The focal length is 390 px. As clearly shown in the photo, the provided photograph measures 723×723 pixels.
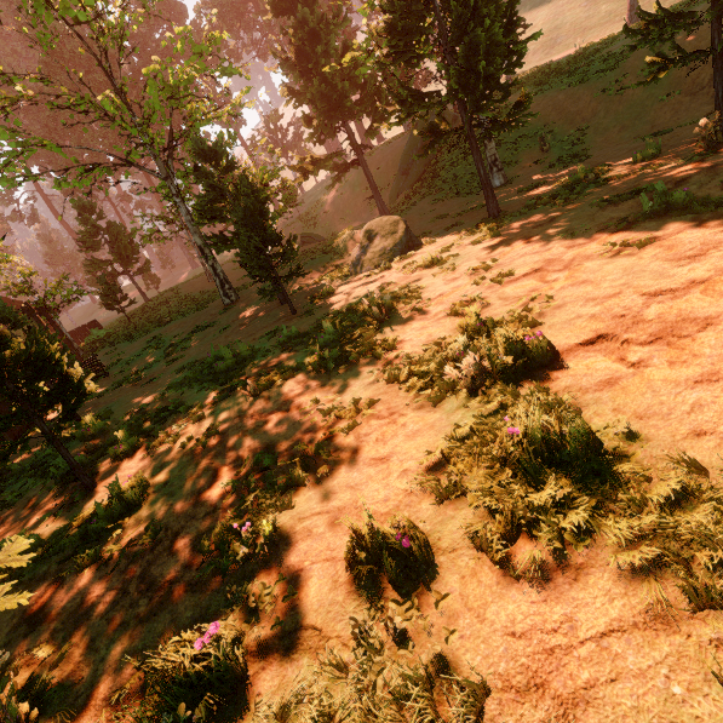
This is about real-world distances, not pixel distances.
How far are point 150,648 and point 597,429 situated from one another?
421 centimetres

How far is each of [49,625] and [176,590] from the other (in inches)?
60.7

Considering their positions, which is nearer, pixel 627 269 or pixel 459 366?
pixel 459 366

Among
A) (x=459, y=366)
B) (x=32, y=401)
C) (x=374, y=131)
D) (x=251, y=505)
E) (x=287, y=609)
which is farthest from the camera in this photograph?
(x=374, y=131)

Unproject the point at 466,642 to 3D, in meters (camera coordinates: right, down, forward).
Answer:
(0.63, 1.69, 2.36)

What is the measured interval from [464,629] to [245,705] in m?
1.52

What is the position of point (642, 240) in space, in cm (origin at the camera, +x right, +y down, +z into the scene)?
(443, -191, 621)

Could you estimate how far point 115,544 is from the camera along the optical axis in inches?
188

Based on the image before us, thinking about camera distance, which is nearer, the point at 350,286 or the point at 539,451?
the point at 539,451

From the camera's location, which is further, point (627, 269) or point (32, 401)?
point (32, 401)

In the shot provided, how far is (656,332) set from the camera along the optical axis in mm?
4188

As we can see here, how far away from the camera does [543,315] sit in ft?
18.3

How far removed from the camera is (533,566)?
249 cm

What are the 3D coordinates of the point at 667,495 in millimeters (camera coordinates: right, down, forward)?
(2027, 889, 2629)

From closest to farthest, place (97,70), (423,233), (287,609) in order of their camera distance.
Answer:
(287,609) < (423,233) < (97,70)

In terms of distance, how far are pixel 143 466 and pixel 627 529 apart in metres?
6.77

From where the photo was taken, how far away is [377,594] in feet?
9.43

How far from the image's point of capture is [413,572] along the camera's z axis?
2.84 meters

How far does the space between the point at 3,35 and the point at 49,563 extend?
3356 inches

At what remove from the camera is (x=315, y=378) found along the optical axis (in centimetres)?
704

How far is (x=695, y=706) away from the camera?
177 centimetres

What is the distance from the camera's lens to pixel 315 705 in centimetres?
238

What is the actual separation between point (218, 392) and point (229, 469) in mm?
3322
